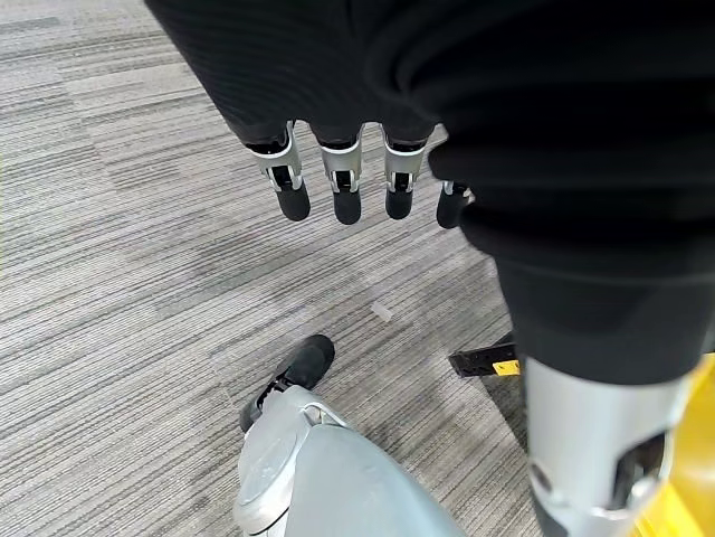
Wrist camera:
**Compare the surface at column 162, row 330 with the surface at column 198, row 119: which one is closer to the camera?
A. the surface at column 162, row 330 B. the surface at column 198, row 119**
A

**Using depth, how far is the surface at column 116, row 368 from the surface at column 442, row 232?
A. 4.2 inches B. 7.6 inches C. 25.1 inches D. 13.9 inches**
C

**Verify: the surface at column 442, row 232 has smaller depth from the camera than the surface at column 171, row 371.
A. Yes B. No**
B

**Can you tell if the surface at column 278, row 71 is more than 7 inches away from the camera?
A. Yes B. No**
B

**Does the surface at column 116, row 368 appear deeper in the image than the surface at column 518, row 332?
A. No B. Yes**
B

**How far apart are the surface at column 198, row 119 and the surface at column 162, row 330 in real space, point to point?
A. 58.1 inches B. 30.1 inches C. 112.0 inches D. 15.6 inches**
D

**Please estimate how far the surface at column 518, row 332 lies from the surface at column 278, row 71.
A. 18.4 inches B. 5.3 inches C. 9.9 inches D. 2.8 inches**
D

